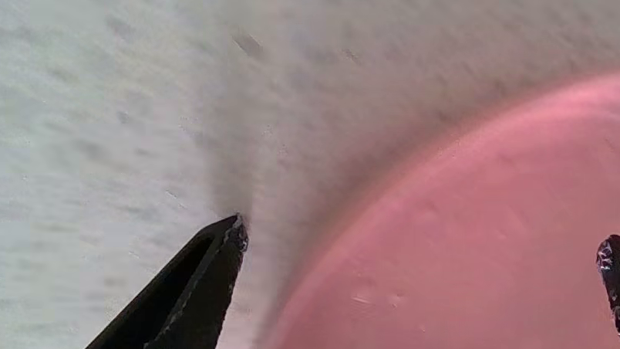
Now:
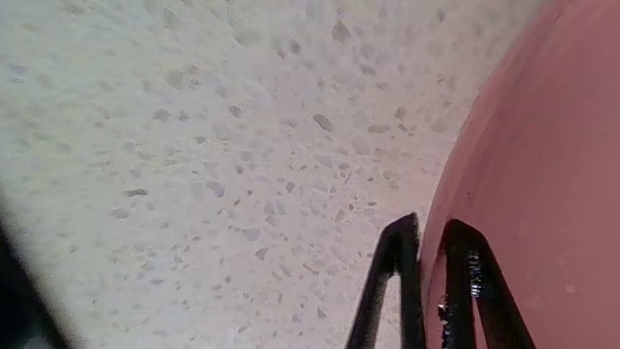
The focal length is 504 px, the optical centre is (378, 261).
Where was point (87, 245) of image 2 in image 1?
out of view
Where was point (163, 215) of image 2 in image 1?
[17, 202]
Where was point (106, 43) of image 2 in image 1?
out of view
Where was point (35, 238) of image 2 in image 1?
out of view
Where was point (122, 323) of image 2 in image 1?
out of view
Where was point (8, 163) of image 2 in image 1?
out of view
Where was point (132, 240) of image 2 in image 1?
out of view
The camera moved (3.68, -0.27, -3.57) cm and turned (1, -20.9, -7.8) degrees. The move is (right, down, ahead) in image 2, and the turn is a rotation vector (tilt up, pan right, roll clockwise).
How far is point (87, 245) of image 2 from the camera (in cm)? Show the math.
Match in image 1: out of view, so can't triangulate
Estimated depth ≈ 16.2 cm
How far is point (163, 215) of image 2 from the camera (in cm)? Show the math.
Match in image 1: (17, 202)
Lens distortion: small
Without the rotation = (17, 202) rotated by (-1, 20.9, 7.8) degrees = (254, 190)
Parallax in x = 254 - 163 = 91 px
Pixels from centre = 254 - 378 = -124 px
Depth = (focal length * move right - pixels from centre * move ahead) / parallax = (504 * 3.68 - (-124) * (-3.57)) / 91 = (1854.72 - 442.68) / 91 = 1412.04 / 91 = 15.5 cm
